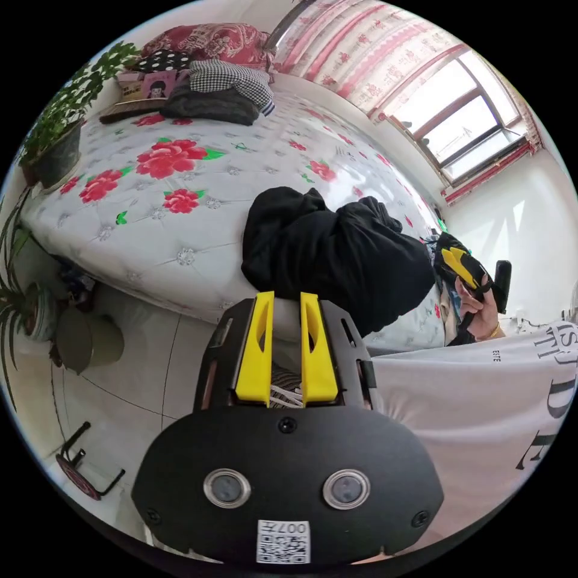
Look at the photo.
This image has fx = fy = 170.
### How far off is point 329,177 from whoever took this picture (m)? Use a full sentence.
Along the camera's viewing axis, point 329,177 is 0.580 m out.

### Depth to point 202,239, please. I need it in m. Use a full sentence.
The z-distance from the camera to point 202,239 is 0.290 m.

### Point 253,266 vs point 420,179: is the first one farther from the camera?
no

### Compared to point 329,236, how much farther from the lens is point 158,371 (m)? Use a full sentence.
The range offset of point 158,371 beyond point 329,236 is 0.432 m.

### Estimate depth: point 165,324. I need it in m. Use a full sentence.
The camera is separated from point 165,324 by 0.863 m.

